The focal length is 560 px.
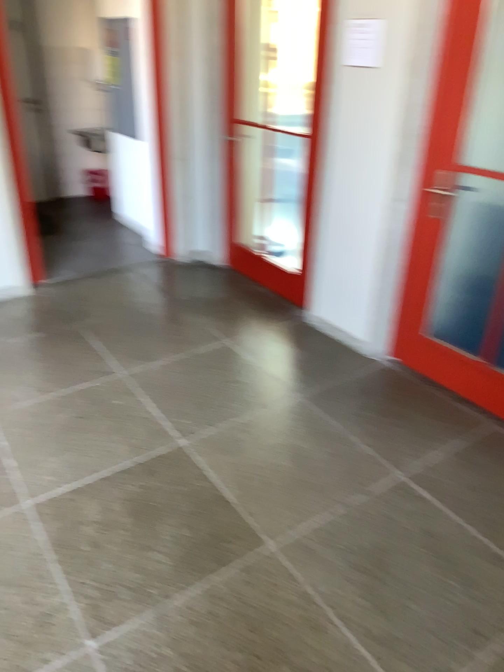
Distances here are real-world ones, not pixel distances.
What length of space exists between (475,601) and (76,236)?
410 cm

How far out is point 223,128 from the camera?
4.16 m

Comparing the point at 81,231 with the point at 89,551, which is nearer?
the point at 89,551

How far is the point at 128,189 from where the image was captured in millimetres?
4523

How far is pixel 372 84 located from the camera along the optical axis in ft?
8.87

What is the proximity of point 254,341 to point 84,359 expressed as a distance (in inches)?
38.8

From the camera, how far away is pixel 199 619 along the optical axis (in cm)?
173

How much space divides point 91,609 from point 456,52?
2.64 m

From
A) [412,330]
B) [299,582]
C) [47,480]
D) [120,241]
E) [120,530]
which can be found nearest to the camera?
[299,582]

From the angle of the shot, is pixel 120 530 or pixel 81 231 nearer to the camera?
pixel 120 530

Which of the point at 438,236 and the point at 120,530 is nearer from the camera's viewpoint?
the point at 120,530

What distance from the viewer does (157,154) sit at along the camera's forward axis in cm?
423

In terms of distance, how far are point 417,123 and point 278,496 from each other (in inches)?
71.9

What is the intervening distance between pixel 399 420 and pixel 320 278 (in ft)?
3.78

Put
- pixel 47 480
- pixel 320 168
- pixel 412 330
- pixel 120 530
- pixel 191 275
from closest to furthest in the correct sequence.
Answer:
pixel 120 530 < pixel 47 480 < pixel 412 330 < pixel 320 168 < pixel 191 275

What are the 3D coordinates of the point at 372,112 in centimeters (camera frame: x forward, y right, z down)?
(275, 60, -106)

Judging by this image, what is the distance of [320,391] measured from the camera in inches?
114

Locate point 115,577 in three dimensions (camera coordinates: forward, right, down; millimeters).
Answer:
(1866, -453, 832)

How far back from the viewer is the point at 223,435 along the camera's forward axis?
2.55 meters

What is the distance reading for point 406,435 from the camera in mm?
2568

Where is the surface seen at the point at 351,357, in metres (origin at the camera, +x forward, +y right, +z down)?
(3.21, 0.58, 0.16)

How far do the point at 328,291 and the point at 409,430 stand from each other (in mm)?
1139

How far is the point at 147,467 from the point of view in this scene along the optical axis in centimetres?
235
